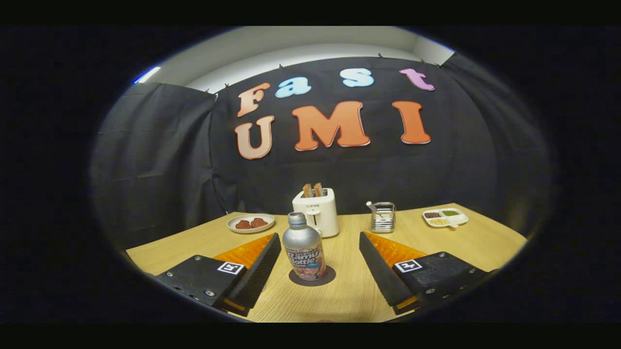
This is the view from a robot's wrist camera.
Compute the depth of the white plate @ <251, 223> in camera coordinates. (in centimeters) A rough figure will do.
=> ~63 cm
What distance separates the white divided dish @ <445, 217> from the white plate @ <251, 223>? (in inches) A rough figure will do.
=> ~30 in
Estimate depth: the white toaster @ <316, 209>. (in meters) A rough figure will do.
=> ~0.45 m
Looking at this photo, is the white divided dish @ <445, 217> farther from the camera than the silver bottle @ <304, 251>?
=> Yes
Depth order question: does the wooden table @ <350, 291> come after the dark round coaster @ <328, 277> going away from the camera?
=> No
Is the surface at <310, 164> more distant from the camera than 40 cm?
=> Yes
